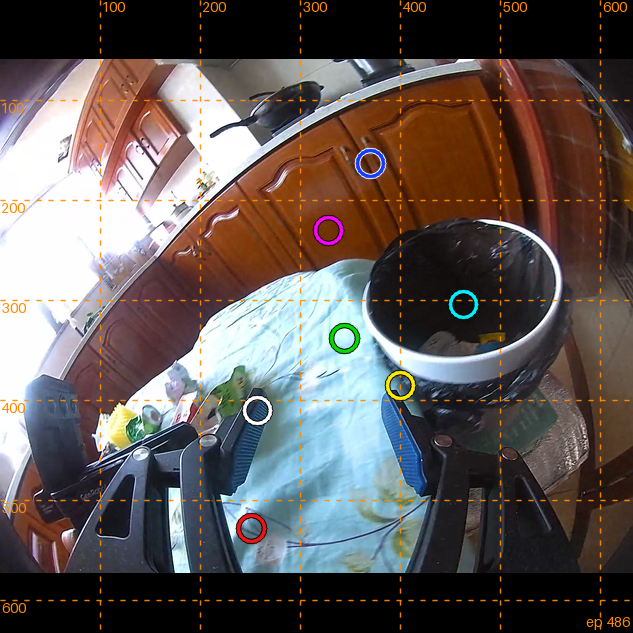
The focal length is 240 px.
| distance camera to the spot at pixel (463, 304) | 29.5 centimeters |
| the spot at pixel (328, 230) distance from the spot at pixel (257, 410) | 84.1 centimeters |
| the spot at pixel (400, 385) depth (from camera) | 19.4 centimeters |
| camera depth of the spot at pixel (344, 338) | 26.2 centimeters |
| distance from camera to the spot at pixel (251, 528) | 14.8 centimeters |
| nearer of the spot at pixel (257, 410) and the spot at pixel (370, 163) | the spot at pixel (257, 410) |
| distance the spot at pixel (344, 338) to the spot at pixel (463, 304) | 17.9 centimeters |
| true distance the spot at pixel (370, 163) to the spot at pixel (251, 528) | 83.6 centimeters |
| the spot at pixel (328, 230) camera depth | 84.2 centimeters |
